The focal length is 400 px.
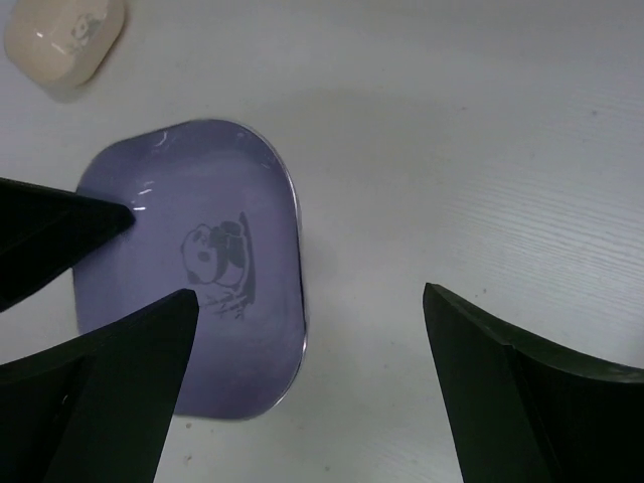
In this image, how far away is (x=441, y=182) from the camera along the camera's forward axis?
0.298 meters

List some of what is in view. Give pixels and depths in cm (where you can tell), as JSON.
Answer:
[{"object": "purple plate", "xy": [191, 282]}, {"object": "cream plate", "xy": [65, 40], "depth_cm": 46.6}]

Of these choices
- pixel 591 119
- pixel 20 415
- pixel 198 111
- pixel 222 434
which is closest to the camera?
pixel 20 415

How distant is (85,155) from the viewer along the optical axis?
430 mm

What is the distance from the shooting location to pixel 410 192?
30.5 centimetres

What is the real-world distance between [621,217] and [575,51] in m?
0.123

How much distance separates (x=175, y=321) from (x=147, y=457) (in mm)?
39

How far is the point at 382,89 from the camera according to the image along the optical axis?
0.325 m

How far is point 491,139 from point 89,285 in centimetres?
28.7

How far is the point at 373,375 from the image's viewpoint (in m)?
0.294

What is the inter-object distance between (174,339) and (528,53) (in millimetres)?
310

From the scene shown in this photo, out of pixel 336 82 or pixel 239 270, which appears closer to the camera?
pixel 239 270

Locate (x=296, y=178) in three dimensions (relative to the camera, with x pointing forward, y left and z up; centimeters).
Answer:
(33.9, 2.3, 5.6)

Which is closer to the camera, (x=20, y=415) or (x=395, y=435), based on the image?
(x=20, y=415)

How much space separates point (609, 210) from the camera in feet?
0.850

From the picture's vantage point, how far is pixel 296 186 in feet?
1.110

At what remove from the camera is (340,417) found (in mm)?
298

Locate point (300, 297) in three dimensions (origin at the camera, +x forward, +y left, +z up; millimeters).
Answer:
(200, 12, -27)
